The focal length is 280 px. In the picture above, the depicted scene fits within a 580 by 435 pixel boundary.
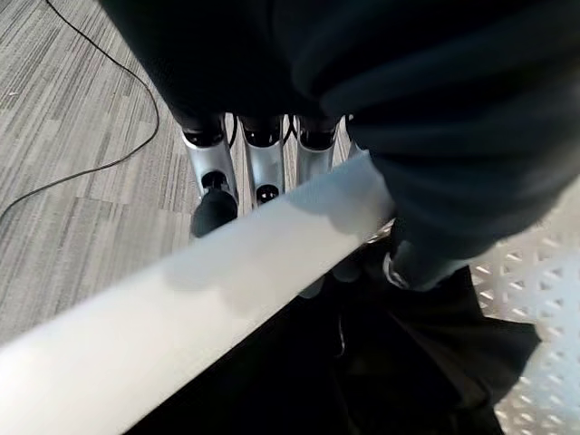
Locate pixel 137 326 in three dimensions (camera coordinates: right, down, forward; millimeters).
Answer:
(-46, 27, 83)

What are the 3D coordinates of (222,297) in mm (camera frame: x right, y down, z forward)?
(-24, 21, 93)

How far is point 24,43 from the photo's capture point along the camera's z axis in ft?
2.541

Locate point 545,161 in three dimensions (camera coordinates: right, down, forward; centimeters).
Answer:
(4.3, -1.2, 4.8)

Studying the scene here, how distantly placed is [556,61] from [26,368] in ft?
0.418

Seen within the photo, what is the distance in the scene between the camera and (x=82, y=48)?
0.847 metres

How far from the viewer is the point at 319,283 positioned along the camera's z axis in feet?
0.389

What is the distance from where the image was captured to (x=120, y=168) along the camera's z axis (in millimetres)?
740

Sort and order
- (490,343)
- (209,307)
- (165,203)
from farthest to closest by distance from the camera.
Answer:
(165,203) > (490,343) > (209,307)

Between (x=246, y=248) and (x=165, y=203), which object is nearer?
(x=246, y=248)

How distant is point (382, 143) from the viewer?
0.216ft

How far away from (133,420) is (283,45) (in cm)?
11.1

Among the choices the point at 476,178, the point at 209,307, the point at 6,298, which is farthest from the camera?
the point at 6,298

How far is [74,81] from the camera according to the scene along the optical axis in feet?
2.602

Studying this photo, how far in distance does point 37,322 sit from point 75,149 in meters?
0.423

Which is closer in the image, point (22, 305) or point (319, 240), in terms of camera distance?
point (319, 240)

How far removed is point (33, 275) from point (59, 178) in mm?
237

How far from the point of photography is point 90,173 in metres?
0.702

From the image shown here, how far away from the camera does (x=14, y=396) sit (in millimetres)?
70

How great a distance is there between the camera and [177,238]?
0.722m

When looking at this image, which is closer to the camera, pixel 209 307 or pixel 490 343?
pixel 209 307

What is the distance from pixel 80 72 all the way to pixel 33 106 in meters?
0.179

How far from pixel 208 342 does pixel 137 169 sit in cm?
80.3
